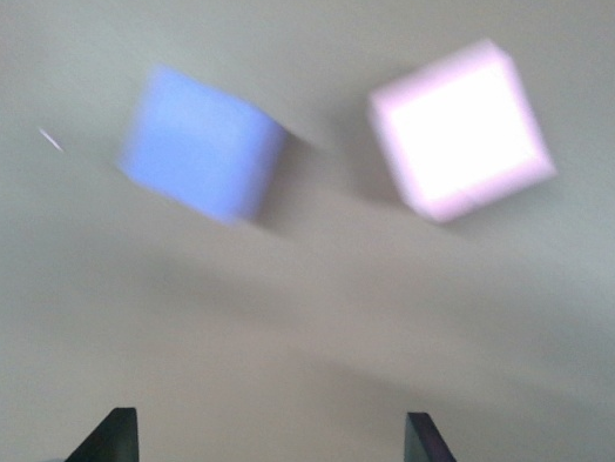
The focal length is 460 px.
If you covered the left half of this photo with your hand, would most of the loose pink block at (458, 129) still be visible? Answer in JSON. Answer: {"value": "yes"}
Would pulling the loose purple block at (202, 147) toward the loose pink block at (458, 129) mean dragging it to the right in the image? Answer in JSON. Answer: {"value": "yes"}
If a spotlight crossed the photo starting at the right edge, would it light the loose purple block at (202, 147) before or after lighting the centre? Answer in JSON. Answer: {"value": "after"}
